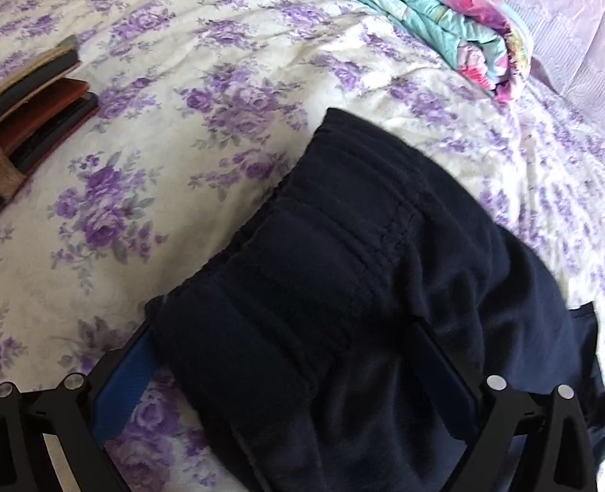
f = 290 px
Input: If you stretched a string from the spot at pixel (447, 466) straight to the spot at pixel (425, 87), how long would it be?
A: 46 cm B: 28 cm C: 17 cm D: 10 cm
Output: B: 28 cm
Input: hey which is further back, the spot at pixel (514, 208) or the spot at pixel (369, 42)
A: the spot at pixel (369, 42) B: the spot at pixel (514, 208)
Output: A: the spot at pixel (369, 42)
Input: distance from camera to the spot at pixel (43, 214)?
A: 13 cm B: 18 cm C: 9 cm
Output: C: 9 cm
Input: distance from camera to the spot at pixel (425, 87)?
A: 10 cm B: 5 cm C: 22 cm
Output: C: 22 cm
Input: How far away from the viewer does the spot at pixel (285, 334) sit?
A: 8 cm B: 4 cm C: 2 cm
Output: A: 8 cm
Input: From where this photo was taken, how far away is the spot at pixel (447, 466)?
A: 4 cm B: 8 cm
Output: B: 8 cm
Input: What's the distance from my viewpoint to the spot at pixel (463, 33)?
A: 51 cm B: 229 cm C: 108 cm D: 24 cm
Output: D: 24 cm
Input: Find the real distance, not the image one, between the spot at pixel (369, 42) and the spot at pixel (43, 214).
A: 17 cm B: 29 cm
Output: B: 29 cm
